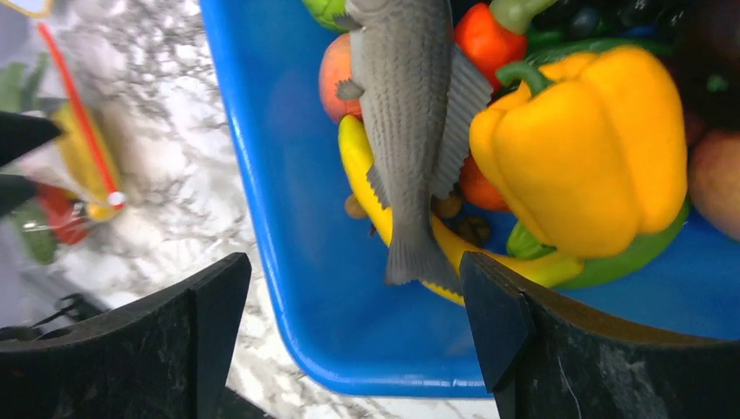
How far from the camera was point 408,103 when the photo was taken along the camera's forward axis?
197 millimetres

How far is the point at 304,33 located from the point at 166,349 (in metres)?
0.22

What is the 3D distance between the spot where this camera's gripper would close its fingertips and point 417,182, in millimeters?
75

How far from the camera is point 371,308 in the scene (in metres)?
0.24

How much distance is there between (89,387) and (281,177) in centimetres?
17.0

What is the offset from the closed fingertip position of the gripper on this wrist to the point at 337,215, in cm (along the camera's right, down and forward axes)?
(-1.6, -1.6, 9.9)

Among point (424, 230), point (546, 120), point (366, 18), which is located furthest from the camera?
point (424, 230)

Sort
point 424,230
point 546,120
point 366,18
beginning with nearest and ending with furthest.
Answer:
point 546,120 → point 366,18 → point 424,230

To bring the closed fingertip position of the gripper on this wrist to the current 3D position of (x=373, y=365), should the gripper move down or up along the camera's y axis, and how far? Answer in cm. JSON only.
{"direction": "down", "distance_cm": 6.1}

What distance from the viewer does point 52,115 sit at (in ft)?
1.47

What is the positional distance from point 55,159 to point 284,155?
360 mm

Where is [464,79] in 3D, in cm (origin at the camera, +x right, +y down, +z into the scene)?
(4.6, -6.7, 19.1)

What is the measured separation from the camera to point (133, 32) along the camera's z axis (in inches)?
18.09

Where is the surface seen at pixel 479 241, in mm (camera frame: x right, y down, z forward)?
(68, 19, 241)

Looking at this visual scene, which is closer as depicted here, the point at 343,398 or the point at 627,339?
the point at 627,339

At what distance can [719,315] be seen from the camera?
15.8cm

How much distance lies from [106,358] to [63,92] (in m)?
0.54

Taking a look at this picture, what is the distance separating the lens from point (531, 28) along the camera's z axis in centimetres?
19.6

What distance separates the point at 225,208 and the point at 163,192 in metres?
0.11

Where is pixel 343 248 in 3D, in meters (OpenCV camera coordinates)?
(-0.019, 0.024, 0.247)

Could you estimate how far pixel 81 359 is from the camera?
61 mm

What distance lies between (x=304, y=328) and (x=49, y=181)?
42.0 cm

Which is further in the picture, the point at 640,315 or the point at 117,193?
the point at 117,193

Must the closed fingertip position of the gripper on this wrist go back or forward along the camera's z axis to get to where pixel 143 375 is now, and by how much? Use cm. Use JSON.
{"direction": "back", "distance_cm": 7.1}

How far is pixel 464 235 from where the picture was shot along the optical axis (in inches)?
9.35

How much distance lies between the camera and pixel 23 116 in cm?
26.7

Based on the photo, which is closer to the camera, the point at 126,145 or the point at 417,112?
the point at 417,112
